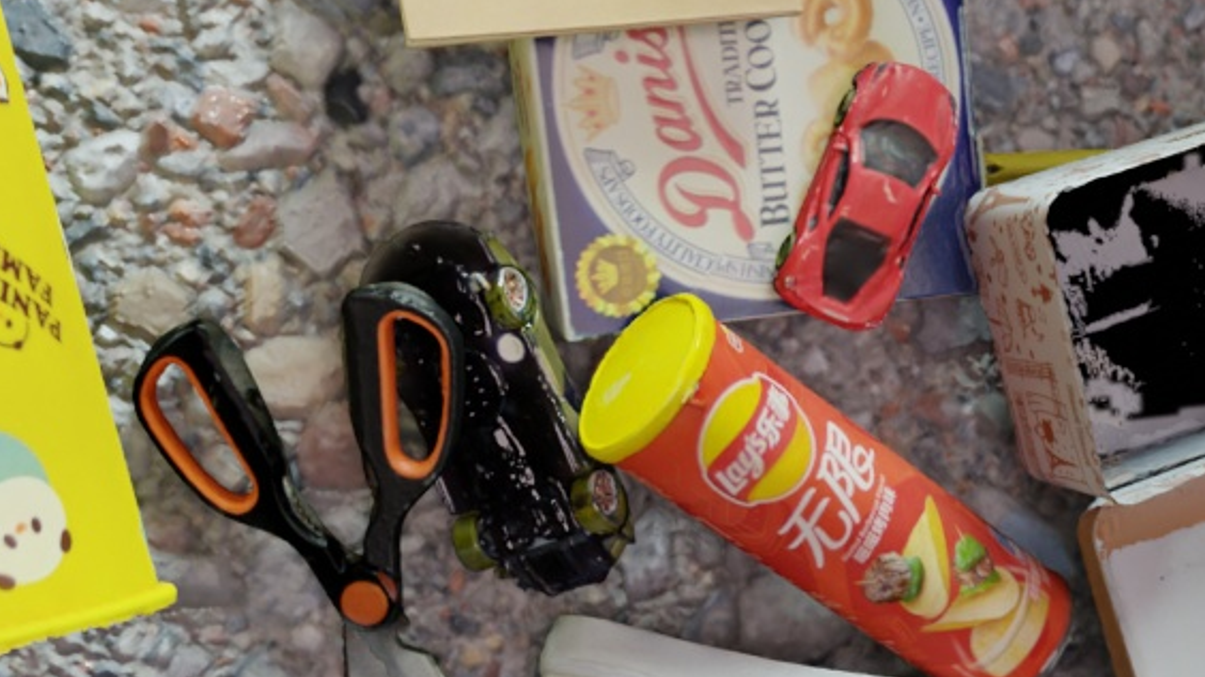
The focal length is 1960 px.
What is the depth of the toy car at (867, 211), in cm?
76.8
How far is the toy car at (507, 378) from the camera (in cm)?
77.1
